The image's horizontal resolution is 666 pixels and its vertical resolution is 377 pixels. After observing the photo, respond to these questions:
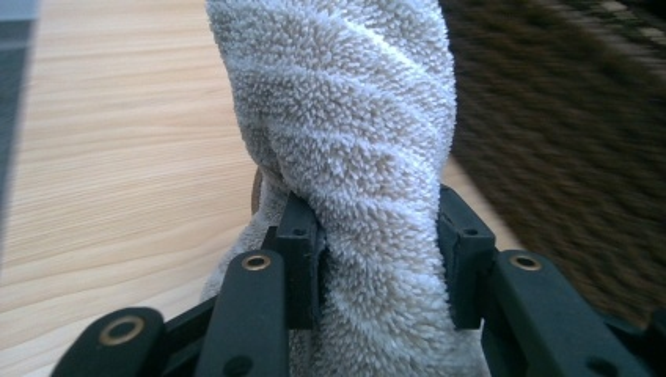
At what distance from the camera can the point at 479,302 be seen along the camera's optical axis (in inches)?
3.04

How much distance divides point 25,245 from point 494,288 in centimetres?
23.2

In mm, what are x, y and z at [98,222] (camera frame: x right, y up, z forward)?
(-139, -20, 200)

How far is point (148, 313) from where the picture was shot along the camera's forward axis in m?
0.060

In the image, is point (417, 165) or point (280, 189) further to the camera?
point (280, 189)

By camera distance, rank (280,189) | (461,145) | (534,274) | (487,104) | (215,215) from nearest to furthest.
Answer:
(534,274), (280,189), (215,215), (487,104), (461,145)

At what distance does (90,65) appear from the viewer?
28.5 centimetres

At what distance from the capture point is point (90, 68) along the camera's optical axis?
0.927 ft

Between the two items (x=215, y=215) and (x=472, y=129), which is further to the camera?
(x=472, y=129)

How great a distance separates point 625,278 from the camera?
0.605ft

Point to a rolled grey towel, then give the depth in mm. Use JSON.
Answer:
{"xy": [346, 142], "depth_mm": 83}

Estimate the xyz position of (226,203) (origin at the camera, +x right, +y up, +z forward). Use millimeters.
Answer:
(-69, -9, 220)

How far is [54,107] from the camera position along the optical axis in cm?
25.0

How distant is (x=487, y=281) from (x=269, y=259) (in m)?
0.048

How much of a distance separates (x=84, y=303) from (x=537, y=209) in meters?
0.267

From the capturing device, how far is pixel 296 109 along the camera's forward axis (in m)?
0.085

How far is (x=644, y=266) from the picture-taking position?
0.573 ft

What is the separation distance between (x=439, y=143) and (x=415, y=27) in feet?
0.097
